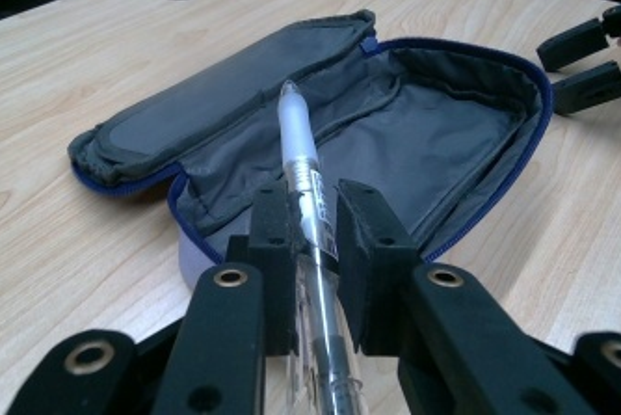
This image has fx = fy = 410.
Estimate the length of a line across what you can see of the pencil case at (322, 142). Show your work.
True span ≈ 25.3 cm
Opposite edges: (72, 168), (548, 120)
Apparent span = √((548 − 72)² + (168 − 120)²) = 478 px
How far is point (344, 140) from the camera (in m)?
0.248
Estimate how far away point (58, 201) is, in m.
0.237
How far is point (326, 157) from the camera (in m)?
0.239
